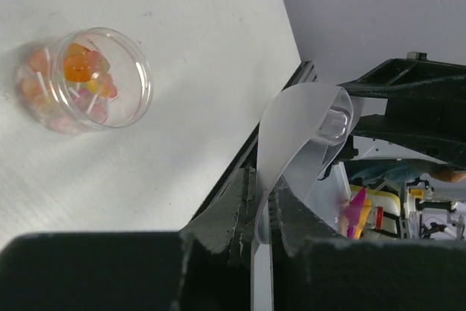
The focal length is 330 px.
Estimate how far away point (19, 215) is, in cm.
24.5
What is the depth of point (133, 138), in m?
0.343
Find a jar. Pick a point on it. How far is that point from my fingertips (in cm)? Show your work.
Where the fingertips would meet: pixel (263, 175), depth ≈ 14.9 cm
Jar: pixel (83, 83), depth ≈ 27.1 cm
Forward = object depth − fingertip depth = 27.1 − 14.9 = 12.2 cm
Right of the fingertips ≈ -15.2 cm
Down from the fingertips ≈ -6.1 cm
Total distance = √(forward² + right² + down²) = √(12.2² + (-15.2)² + (-6.1)²) = 20.4 cm
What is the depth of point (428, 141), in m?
0.244
